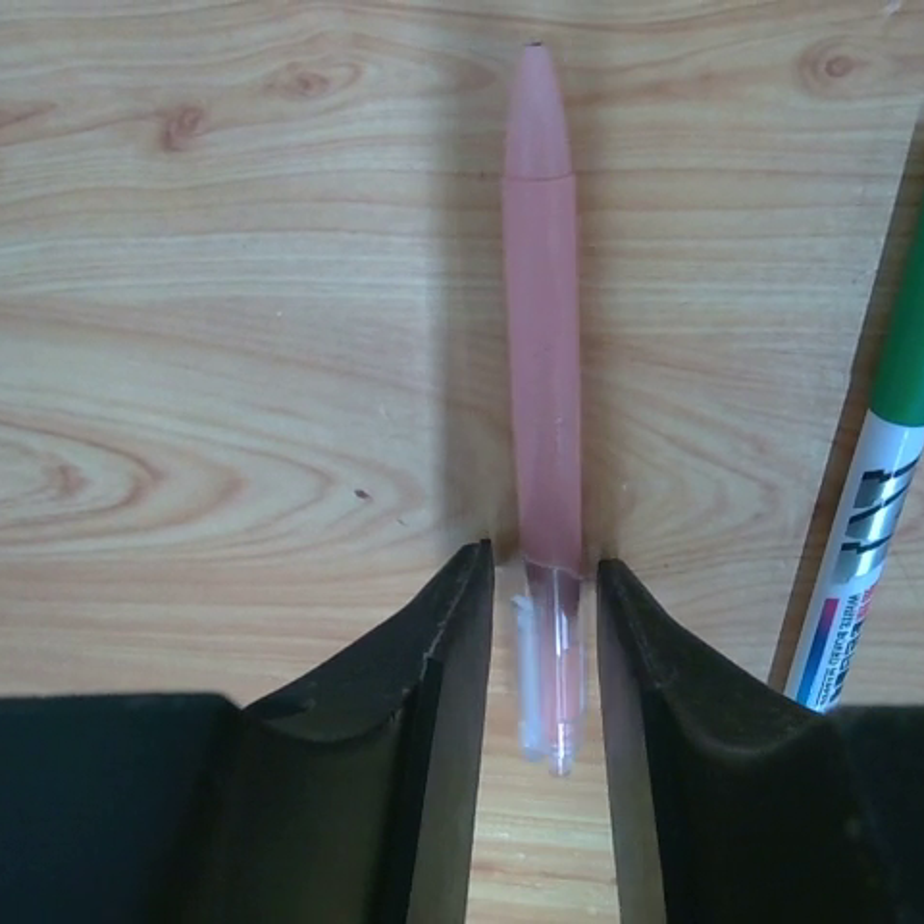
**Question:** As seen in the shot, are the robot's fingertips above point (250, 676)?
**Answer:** Yes

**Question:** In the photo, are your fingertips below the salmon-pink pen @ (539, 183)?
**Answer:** Yes

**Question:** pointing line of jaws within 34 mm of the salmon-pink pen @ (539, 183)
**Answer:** No

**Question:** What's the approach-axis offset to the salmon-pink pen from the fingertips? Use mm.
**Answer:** Approximately 21 mm

